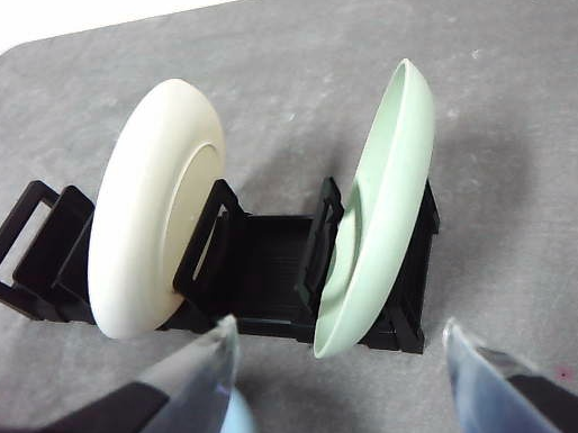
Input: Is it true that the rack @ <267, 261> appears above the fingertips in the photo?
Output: Yes.
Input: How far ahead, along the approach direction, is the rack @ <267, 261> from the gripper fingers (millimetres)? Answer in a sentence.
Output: The approach depth from the fingertips to the rack @ <267, 261> is about 302 mm.
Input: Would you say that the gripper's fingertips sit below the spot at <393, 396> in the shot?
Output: No.
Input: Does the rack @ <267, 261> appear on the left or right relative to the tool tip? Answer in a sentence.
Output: In this image, the rack @ <267, 261> sits on the gripper's left.
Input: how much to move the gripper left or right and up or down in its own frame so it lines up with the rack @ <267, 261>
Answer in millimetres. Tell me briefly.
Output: The gripper should go 68 mm left and 113 mm down.
